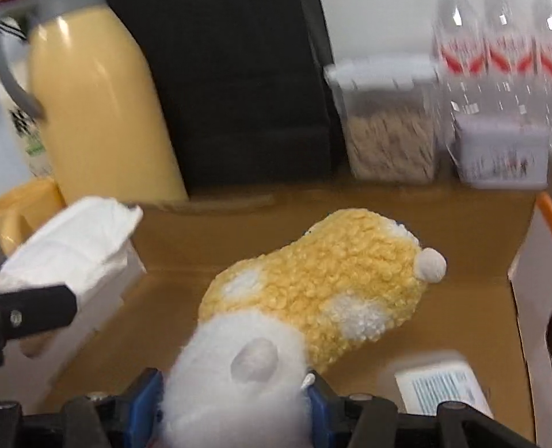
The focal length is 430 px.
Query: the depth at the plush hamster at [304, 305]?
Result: about 145 millimeters
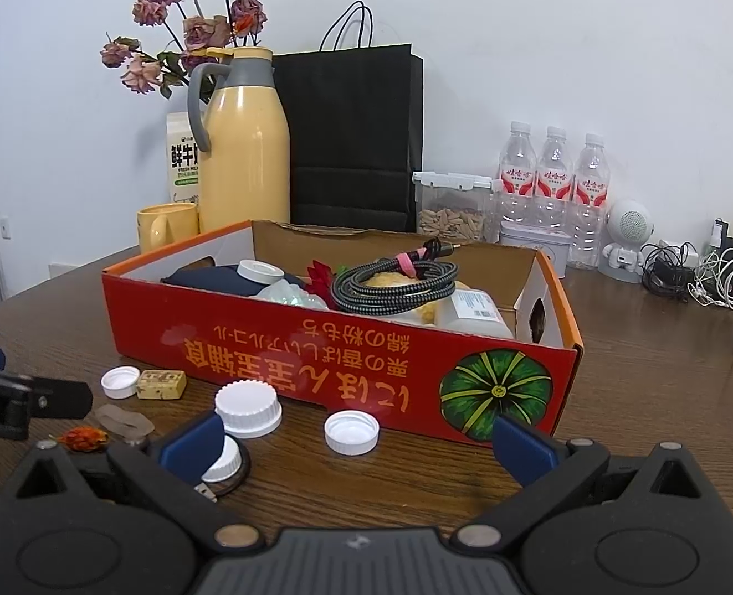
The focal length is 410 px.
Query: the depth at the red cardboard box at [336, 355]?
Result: about 224 millimeters
